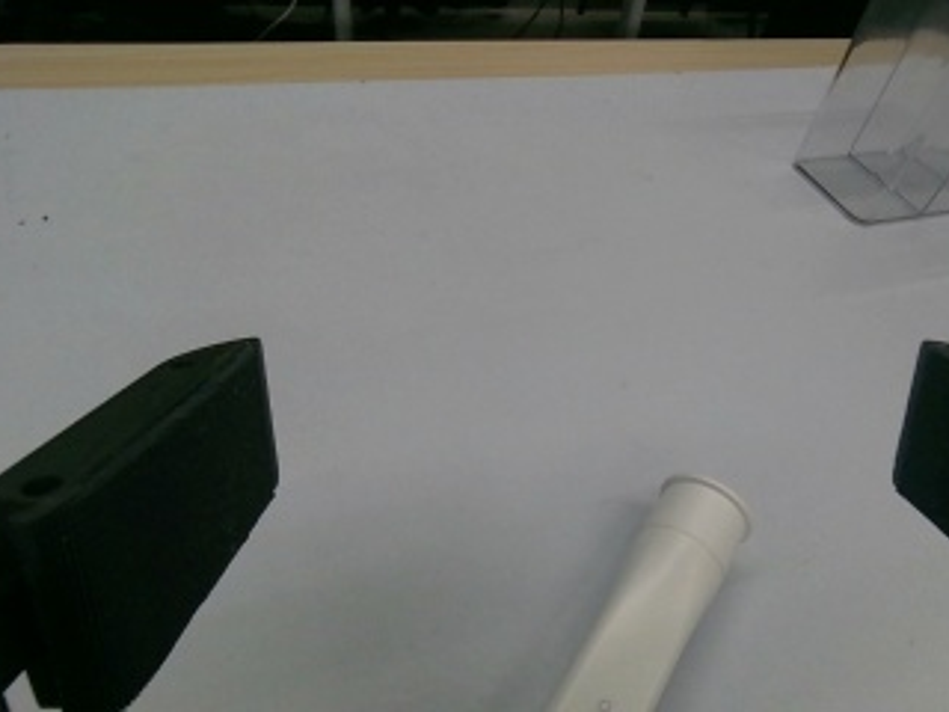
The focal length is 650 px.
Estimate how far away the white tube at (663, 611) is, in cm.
15.3
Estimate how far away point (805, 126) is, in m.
0.386
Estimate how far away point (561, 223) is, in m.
0.286
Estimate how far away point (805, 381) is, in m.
0.242
